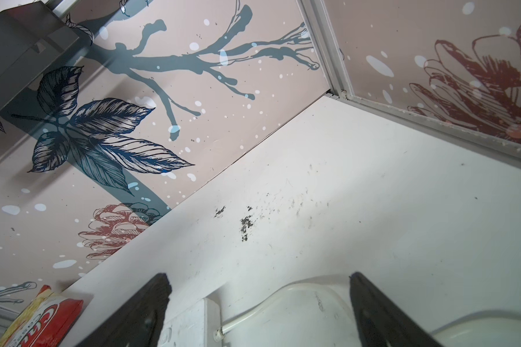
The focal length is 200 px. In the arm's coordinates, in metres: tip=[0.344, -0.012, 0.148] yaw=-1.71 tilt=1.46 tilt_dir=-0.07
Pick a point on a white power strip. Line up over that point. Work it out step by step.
White power strip: at (189, 330)
Where the gripper would land: below the image
Offset right in the image ~ -0.156 m
Offset up in the image ~ 0.039 m
Image right, in the arm's axes = (cos(yaw), sin(yaw)) = (cos(-1.71), sin(-1.71)) = (-0.139, -0.990)
Image up, in the arm's axes = (-sin(yaw), cos(yaw)) = (0.990, -0.139)
Move = offset right * image right + offset up * image up = -0.156 * (-0.139, -0.990) + 0.039 * (0.990, -0.139) = (0.060, 0.149) m
Target = tip + move = (0.344, -0.012) + (0.060, 0.149) = (0.404, 0.137) m
Length of the move = sqrt(0.060**2 + 0.149**2) = 0.161 m
Lined up before the move (within 0.02 m)? 0.161 >= 0.02, so no
